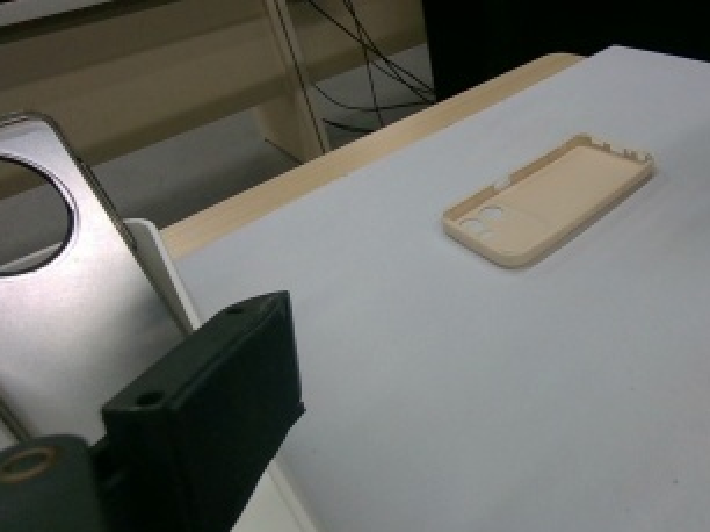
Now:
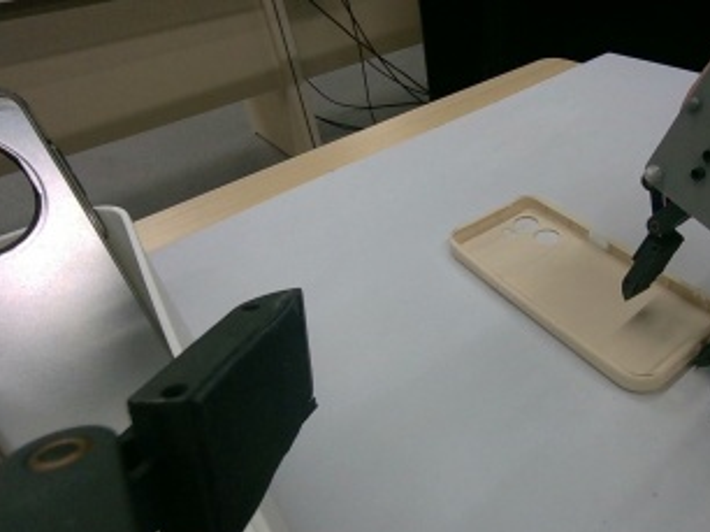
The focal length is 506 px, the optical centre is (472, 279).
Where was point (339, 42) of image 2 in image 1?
[344, 46]
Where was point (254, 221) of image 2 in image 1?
[271, 227]
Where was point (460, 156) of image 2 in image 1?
[470, 155]
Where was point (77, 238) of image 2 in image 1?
[108, 250]
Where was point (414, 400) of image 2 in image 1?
[435, 396]
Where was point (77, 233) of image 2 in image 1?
[108, 245]
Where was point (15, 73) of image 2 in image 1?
[32, 91]
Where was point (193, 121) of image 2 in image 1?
[204, 131]
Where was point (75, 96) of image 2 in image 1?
[90, 111]
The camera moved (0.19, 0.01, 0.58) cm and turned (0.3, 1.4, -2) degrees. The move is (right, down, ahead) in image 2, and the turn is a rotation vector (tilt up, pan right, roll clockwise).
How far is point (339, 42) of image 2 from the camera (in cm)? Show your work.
Same point in image 1: (344, 46)
Lens distortion: small
Corrected for the turn = (344, 46) rotated by (-0.3, -1.4, 2) degrees = (339, 43)
Parallax in y = 43 - 42 = 1 px, too small to triangulate
Depth ≈ 163.8 cm
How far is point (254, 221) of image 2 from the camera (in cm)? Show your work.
Same point in image 1: (271, 227)
Lens distortion: small
Corrected for the turn = (271, 227) rotated by (-0.3, -1.4, 2) degrees = (259, 222)
Parallax in x = 259 - 254 = 5 px, too small to triangulate
Depth ≈ 39.3 cm
